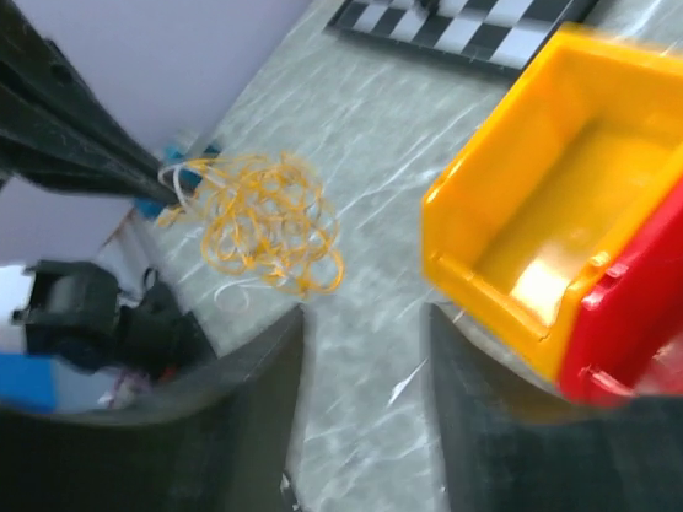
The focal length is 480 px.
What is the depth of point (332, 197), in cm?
48.5
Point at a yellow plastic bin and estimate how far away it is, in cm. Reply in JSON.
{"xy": [604, 122], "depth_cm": 33.9}
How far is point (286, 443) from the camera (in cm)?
10.8
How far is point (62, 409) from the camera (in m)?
0.606
